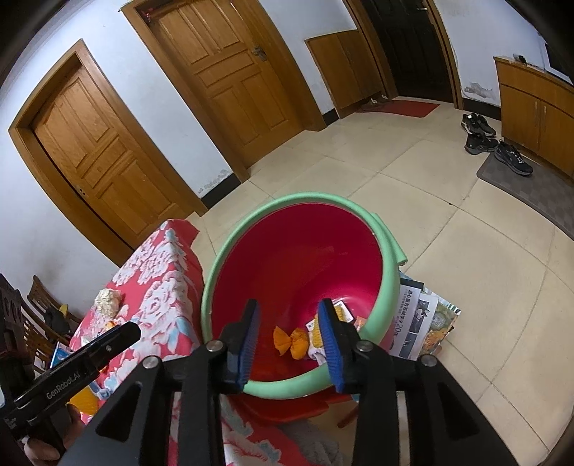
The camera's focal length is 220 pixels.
Of the orange wrapper at [291, 341] and the point at [215, 126], the more distant from the viewpoint is the point at [215, 126].
The distance from the camera to the red floral cloth at [161, 287] is 27.7 cm.
The camera is separated from the point at [340, 357] by 7.3 cm.
The crumpled white paper ball at [108, 301] lies at roughly 28.9 cm from the camera.
Between the point at [277, 305] and the point at [131, 197], the object deeper in the scene is the point at [131, 197].
The point at [265, 434] is at a depth of 16.3 cm.
The range from the camera to the point at [172, 181] is 148.3 cm.
